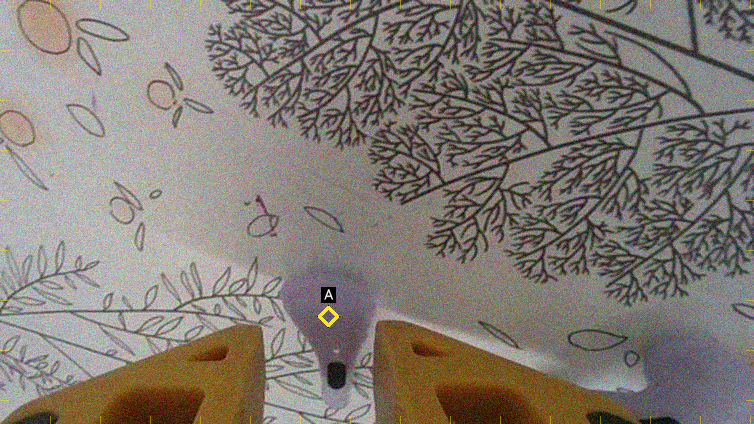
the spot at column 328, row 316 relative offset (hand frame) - right: 2 millimeters; up: 1 millimeter; forward: 7 millimeters
